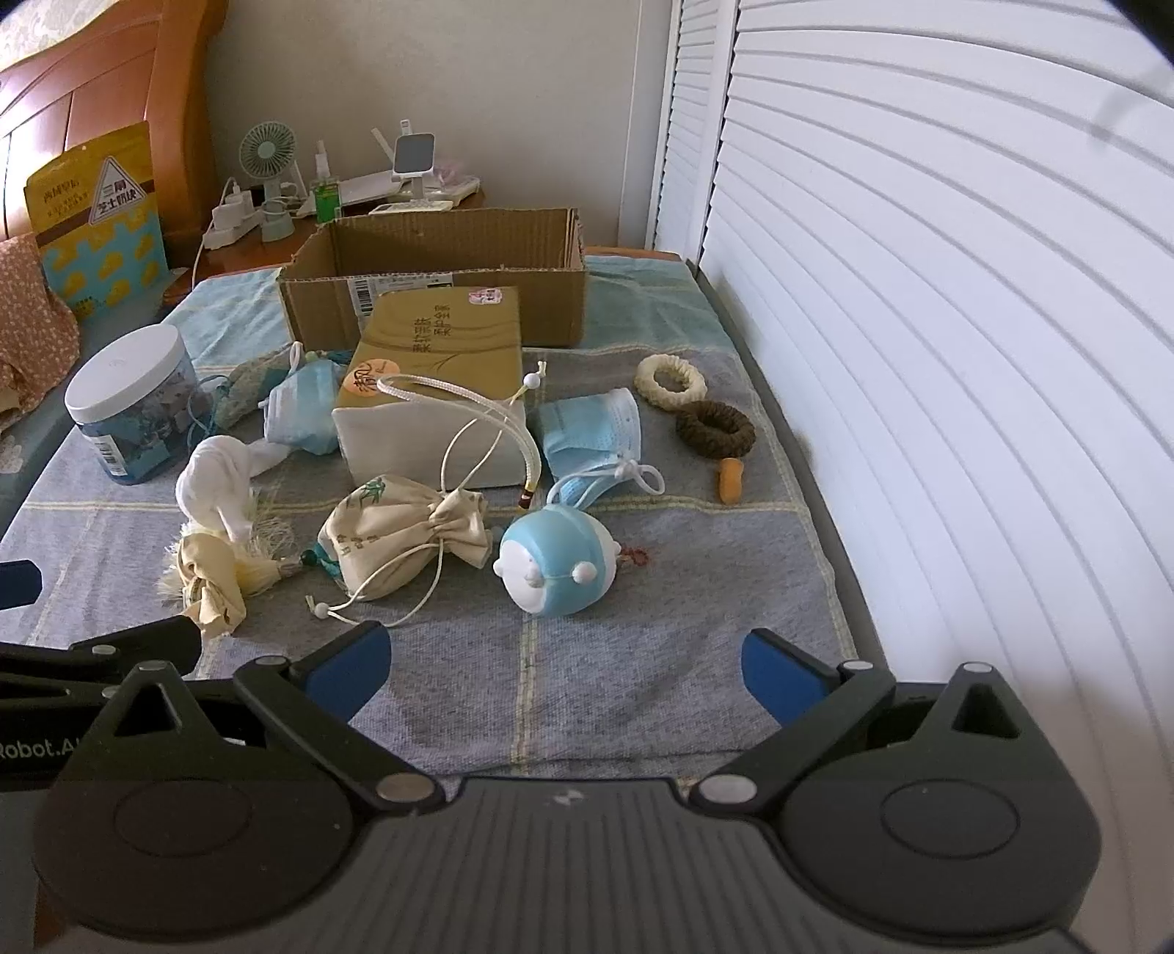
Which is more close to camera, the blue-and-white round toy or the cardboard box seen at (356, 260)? the blue-and-white round toy
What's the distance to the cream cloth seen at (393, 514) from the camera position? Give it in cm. 24 centimetres
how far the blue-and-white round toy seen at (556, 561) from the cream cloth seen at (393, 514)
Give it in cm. 8 centimetres
